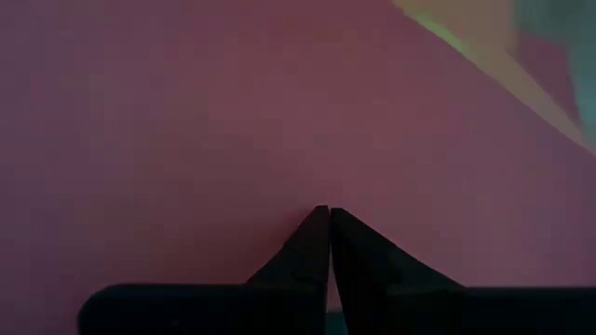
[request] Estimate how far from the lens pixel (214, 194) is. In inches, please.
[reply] 3.9in
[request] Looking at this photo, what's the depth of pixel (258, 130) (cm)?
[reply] 10.6cm
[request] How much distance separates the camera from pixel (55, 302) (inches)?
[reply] 3.4in
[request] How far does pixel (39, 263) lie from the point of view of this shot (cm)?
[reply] 8.6cm
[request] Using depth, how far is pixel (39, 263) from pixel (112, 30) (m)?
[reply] 0.075m
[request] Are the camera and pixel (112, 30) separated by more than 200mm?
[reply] No
